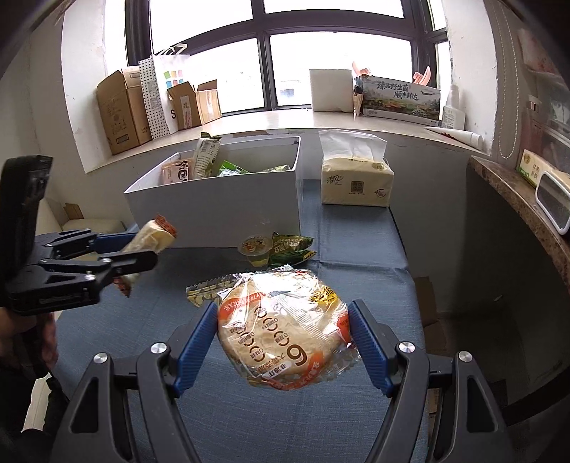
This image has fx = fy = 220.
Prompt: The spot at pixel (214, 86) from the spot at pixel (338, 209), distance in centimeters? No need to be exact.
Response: 94

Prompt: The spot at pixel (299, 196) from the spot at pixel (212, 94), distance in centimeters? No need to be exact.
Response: 88

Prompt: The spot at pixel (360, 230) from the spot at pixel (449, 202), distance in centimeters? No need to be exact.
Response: 36

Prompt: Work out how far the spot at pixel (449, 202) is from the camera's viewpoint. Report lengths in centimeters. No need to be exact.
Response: 46

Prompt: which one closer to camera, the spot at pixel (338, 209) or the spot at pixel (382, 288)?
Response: spot at pixel (382, 288)

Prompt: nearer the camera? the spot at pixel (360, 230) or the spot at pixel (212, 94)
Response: spot at pixel (360, 230)

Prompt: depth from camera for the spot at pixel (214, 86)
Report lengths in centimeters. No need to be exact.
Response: 82

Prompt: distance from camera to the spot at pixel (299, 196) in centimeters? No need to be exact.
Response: 29

